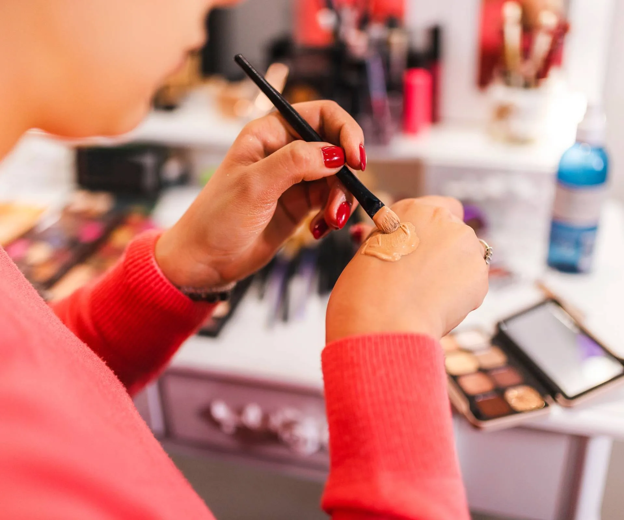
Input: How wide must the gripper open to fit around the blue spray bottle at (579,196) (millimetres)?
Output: Roughly 50 millimetres.
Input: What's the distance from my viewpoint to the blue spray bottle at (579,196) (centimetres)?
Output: 93.4 centimetres from the camera.
